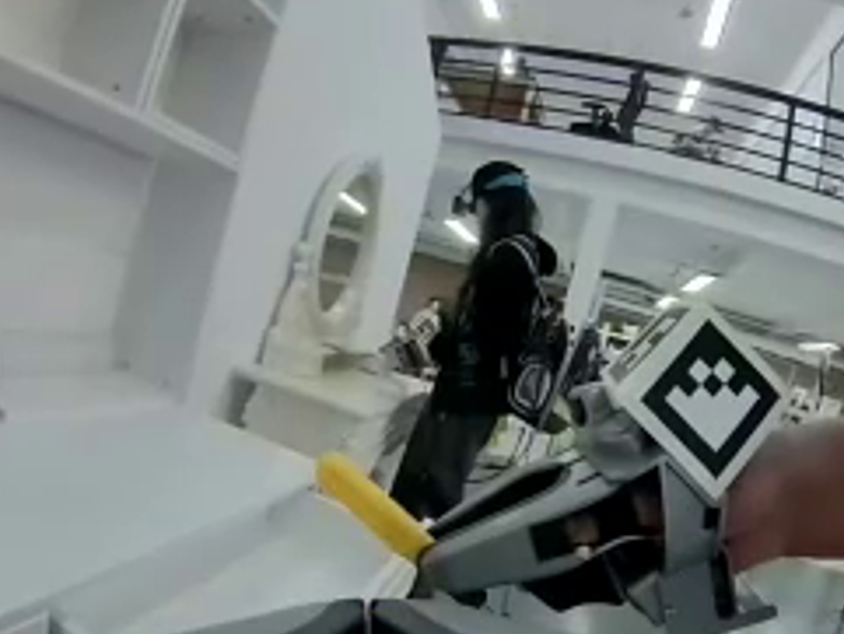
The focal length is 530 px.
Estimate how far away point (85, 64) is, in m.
0.77
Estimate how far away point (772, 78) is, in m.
3.83
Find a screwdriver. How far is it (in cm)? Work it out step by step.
Location: (372, 506)
Opposite edges: (318, 458), (422, 552)
Apparent size = √((422 - 318)² + (552 - 458)²) = 140 px
True size ≈ 7.3 cm
Distance = focal length × true size / apparent size = 530 × 7.3 / 140 = 27.6 cm
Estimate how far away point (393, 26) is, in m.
1.89
